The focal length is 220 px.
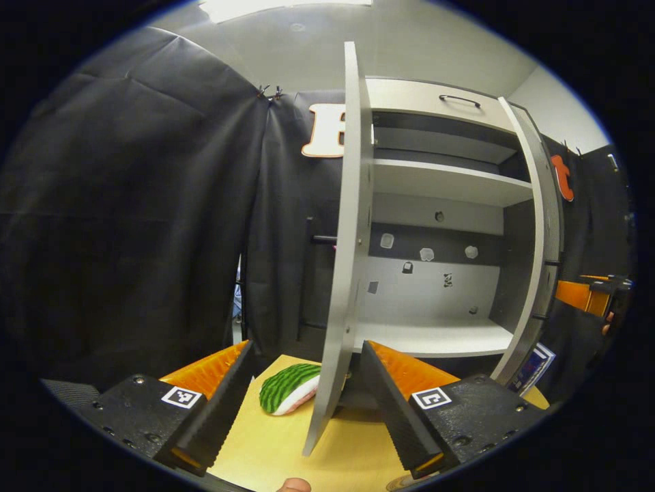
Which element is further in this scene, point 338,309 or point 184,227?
point 184,227

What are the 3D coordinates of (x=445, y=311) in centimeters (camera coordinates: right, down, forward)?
(40.7, 24.8, 64.0)

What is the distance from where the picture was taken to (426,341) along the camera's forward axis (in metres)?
0.477

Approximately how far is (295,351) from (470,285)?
2.546ft

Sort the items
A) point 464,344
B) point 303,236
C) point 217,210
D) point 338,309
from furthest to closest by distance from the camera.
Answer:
1. point 303,236
2. point 217,210
3. point 464,344
4. point 338,309

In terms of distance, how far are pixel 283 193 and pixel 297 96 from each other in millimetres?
582

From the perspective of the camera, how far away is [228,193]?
25.61 inches

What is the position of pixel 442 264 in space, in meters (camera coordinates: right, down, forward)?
(0.381, 0.066, 0.649)

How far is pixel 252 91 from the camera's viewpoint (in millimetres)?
628

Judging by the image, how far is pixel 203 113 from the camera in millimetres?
439

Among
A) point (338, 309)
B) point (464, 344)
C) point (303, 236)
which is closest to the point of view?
point (338, 309)

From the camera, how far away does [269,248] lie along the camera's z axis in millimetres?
805

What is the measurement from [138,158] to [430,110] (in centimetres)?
66.9

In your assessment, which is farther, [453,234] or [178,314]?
[453,234]

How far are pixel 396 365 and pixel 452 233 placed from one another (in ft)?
2.178

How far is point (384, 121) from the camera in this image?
18.74 inches

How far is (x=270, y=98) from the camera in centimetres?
81.9

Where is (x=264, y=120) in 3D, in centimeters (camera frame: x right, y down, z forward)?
(-26.4, -62.7, 78.3)

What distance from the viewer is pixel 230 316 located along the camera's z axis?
71.9 centimetres

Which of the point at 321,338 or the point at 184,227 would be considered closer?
the point at 184,227

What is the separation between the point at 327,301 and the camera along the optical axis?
825 millimetres

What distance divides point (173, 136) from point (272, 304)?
0.757 metres

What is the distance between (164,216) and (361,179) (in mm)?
477
